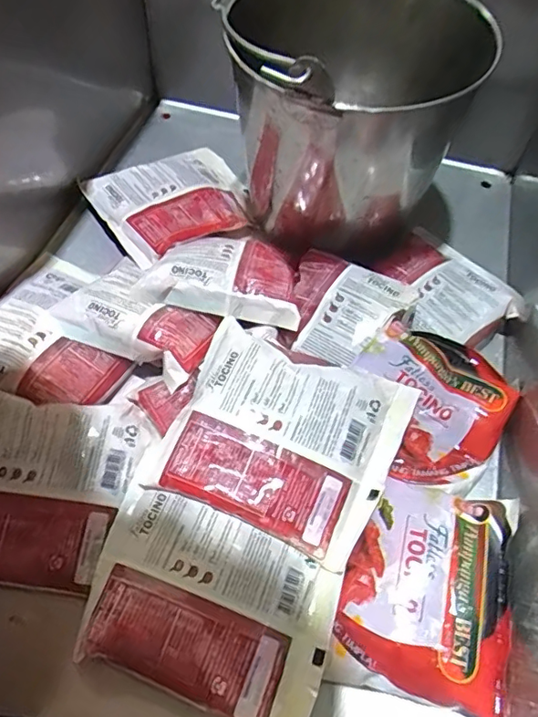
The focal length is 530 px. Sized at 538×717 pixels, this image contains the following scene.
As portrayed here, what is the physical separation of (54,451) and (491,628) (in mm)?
322

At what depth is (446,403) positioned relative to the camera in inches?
16.61

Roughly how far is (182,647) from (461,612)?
0.588ft

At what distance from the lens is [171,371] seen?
0.433 m

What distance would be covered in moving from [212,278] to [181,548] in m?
0.220

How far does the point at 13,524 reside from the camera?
0.375m

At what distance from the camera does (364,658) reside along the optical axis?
344 mm

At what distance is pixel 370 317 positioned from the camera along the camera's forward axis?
455 millimetres

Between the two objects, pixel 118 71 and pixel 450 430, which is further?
pixel 118 71

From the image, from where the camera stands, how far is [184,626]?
34.1cm

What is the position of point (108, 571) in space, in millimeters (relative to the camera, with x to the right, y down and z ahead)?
(-112, 148, 372)

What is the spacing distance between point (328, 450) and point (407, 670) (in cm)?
14.6

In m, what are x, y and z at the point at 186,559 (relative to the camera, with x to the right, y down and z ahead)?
(-0.056, 0.136, 0.363)

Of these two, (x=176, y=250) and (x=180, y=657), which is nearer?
(x=180, y=657)

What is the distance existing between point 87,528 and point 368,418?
0.717 feet

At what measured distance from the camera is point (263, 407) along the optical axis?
396 mm

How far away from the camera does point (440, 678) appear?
1.082 ft

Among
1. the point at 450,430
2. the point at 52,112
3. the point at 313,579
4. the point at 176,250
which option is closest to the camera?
the point at 313,579

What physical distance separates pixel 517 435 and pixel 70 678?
37.4 cm

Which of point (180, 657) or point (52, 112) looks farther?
point (52, 112)

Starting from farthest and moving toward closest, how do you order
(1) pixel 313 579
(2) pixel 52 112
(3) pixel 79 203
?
(2) pixel 52 112 → (3) pixel 79 203 → (1) pixel 313 579

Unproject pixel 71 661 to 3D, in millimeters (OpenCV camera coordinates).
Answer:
(-133, 204, 359)

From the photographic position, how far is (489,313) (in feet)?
1.553
